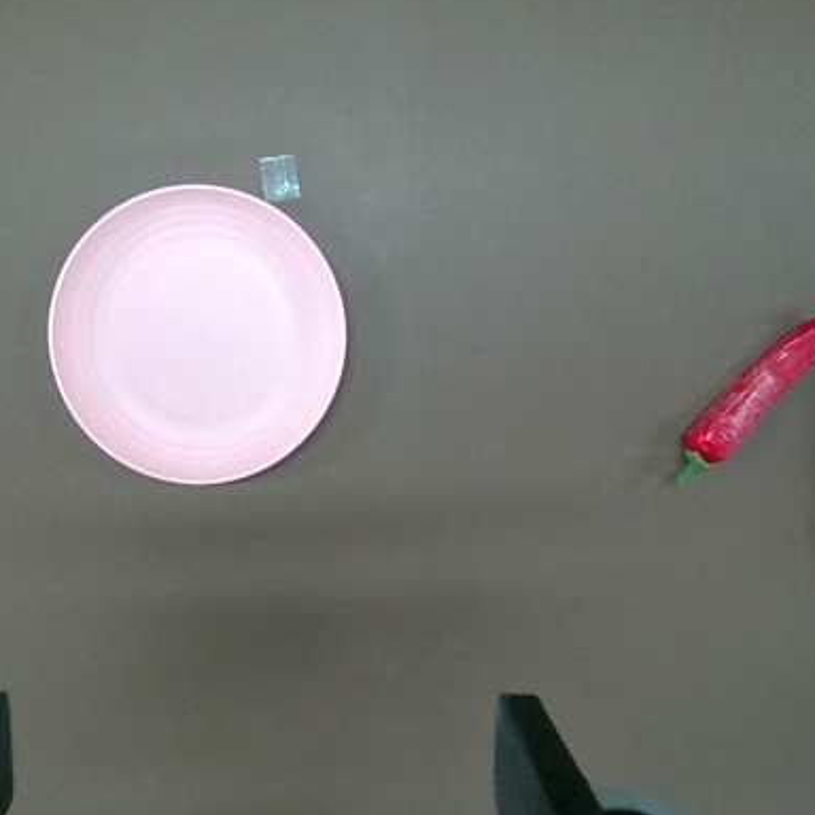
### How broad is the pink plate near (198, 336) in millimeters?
193 mm

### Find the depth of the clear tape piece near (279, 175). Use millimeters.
554 mm

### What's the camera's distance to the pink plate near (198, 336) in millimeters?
557 mm

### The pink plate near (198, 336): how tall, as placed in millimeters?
25 mm

